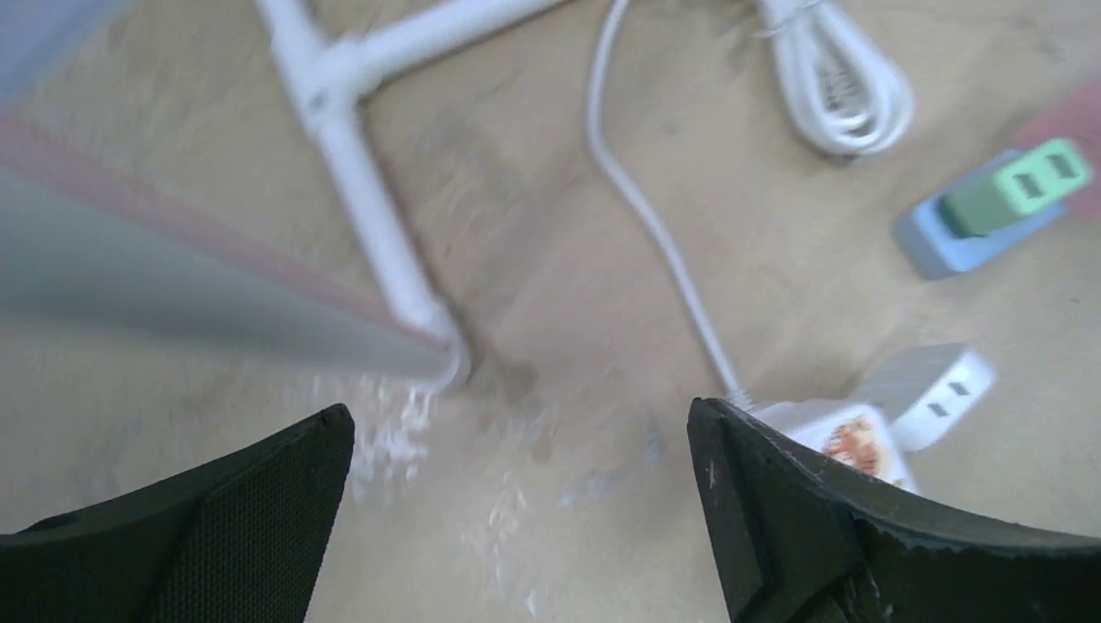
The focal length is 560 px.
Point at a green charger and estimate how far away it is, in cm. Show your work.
Location: (1026, 184)
Opposite edges: (1003, 166), (1029, 217)
Size in pixels = √((1029 − 1003)² + (217 − 166)²) = 57 px
Physical size ≈ 2.6 cm
Distance from the camera = focal length × physical size ÷ size in pixels = 560 × 2.6 ÷ 57 = 25.5 cm
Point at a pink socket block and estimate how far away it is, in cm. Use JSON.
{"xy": [1067, 120], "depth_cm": 32.9}
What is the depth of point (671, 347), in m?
0.321
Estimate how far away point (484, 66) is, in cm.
35.1
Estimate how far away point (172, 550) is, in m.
0.073
